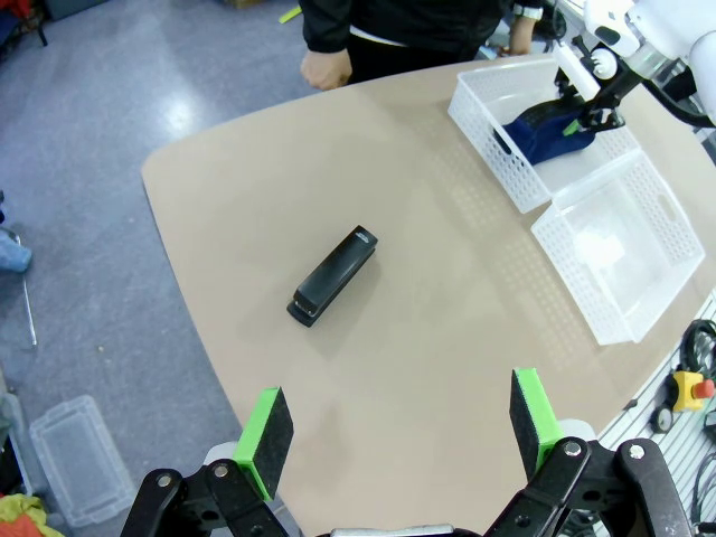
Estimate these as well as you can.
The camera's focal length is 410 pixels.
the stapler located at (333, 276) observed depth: 39.4 centimetres
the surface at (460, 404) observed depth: 42.7 centimetres
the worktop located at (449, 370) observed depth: 43.9 centimetres
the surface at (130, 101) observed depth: 155.4 centimetres
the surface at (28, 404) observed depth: 104.8 centimetres
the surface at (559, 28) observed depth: 145.9 centimetres
